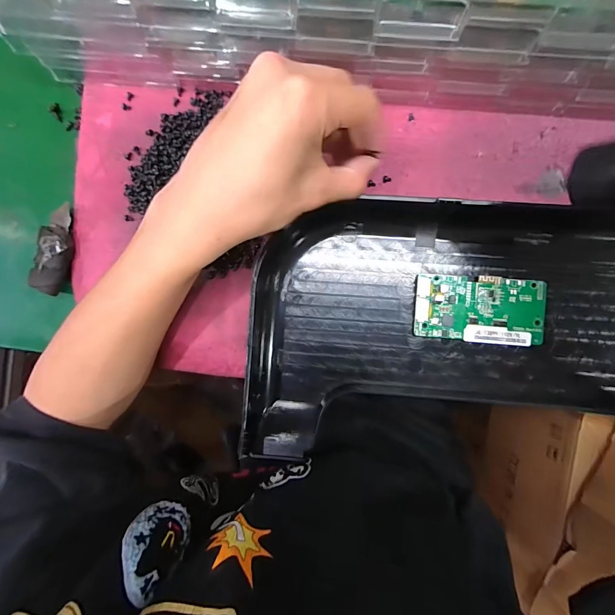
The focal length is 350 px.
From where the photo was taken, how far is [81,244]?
0.930 feet

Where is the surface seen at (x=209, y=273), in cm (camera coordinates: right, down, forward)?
(-7.8, -2.7, 28.0)

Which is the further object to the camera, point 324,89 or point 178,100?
point 178,100

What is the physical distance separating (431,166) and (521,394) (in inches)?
7.48

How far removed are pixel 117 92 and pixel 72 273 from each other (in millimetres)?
150

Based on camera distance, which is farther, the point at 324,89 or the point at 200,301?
the point at 200,301

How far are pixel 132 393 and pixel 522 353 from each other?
299mm

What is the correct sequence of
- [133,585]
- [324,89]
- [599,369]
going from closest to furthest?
1. [324,89]
2. [133,585]
3. [599,369]

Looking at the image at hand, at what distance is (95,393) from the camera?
0.236 metres

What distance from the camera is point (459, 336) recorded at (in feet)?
0.875

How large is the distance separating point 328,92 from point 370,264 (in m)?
0.137

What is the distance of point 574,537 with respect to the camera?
0.496 m

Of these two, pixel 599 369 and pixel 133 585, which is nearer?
pixel 133 585

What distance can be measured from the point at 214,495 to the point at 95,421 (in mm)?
159

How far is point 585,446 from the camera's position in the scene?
20.51 inches

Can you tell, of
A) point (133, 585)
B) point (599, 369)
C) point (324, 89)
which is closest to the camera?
point (324, 89)

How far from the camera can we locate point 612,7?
0.220 meters

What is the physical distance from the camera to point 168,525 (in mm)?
261

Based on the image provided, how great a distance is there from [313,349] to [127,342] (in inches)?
5.13

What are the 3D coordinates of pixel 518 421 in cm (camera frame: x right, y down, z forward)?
(40.5, 21.8, 67.4)

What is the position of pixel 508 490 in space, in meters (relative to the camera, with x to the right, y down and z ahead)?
(0.382, 0.348, 0.668)

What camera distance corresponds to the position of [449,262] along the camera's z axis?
0.273 meters

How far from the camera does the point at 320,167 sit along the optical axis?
19.1 cm
